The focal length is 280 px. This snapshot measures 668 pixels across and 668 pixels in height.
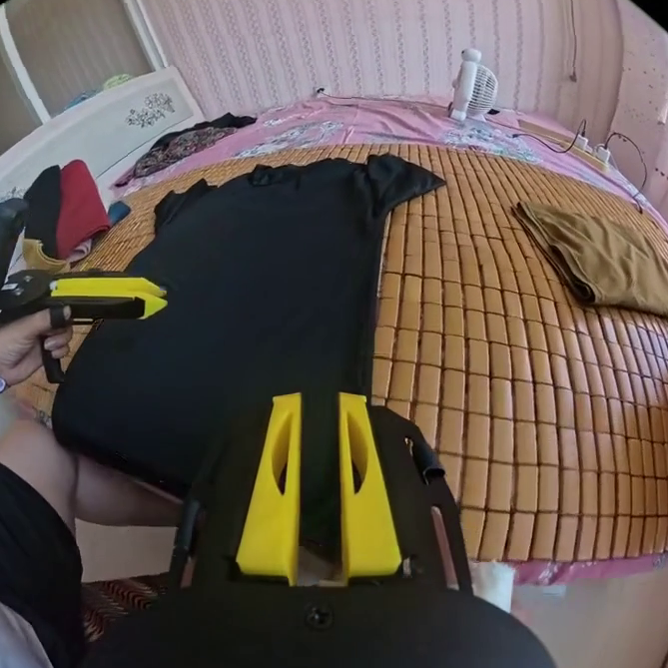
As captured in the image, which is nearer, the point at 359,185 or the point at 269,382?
the point at 269,382

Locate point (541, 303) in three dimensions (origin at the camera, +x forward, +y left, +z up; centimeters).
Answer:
(30.4, -26.2, 5.2)

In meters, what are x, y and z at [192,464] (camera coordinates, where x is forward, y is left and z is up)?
(0.240, 0.146, -0.128)

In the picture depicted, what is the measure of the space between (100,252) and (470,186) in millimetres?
942

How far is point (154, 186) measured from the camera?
0.89m

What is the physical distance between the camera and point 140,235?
0.60 metres

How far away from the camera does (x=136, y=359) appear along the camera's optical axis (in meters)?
0.34

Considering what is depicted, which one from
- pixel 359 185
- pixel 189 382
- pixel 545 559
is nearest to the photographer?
pixel 545 559

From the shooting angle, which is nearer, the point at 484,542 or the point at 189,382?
the point at 484,542

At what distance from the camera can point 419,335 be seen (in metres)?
0.30

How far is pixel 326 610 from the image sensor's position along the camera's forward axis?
1.38 inches

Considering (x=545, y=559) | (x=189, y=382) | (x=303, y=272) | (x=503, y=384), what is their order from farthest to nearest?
1. (x=303, y=272)
2. (x=189, y=382)
3. (x=503, y=384)
4. (x=545, y=559)

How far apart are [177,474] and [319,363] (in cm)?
19.1

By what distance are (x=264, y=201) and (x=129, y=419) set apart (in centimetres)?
47.4

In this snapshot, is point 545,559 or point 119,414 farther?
point 119,414

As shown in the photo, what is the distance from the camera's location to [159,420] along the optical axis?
0.28 m

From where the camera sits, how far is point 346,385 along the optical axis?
0.873 ft

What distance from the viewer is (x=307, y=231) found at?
0.45 metres

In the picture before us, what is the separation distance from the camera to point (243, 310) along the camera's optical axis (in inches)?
13.95

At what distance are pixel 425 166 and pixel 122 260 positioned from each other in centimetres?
72.4

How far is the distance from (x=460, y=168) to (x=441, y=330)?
0.51 meters

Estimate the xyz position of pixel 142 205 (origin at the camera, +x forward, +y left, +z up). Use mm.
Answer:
(771, 619, 462)
